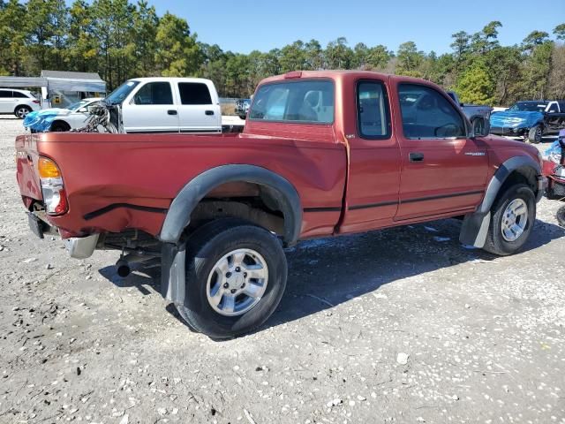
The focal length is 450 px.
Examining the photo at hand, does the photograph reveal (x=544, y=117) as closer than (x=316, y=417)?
No

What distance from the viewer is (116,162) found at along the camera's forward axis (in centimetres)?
264

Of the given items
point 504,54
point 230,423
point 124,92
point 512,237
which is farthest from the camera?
point 504,54

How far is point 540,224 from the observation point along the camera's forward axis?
6.64m

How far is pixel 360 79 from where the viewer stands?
12.6 ft

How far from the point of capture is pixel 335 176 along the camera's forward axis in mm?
3547

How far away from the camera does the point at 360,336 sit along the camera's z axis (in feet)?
10.8

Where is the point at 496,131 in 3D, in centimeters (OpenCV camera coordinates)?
(857, -323, 1798)

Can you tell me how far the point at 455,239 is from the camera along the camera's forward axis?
19.0 feet

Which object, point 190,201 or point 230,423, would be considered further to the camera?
point 190,201

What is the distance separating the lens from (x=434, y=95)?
4426 mm

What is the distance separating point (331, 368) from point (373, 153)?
179 centimetres

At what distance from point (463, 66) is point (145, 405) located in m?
54.7

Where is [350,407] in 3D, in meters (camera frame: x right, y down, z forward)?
(0.38, 1.11, 2.54)

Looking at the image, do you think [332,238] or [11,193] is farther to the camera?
[11,193]

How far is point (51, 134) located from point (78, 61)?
1895 inches

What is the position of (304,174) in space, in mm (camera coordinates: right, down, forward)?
(163, -282, 3379)

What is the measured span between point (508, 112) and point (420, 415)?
61.9ft

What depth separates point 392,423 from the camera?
7.97 feet

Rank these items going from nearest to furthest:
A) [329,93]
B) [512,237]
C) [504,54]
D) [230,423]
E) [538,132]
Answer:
[230,423] → [329,93] → [512,237] → [538,132] → [504,54]

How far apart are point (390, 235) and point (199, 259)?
3451 mm

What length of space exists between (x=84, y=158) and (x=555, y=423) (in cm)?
300

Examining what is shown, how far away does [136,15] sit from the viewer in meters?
45.6
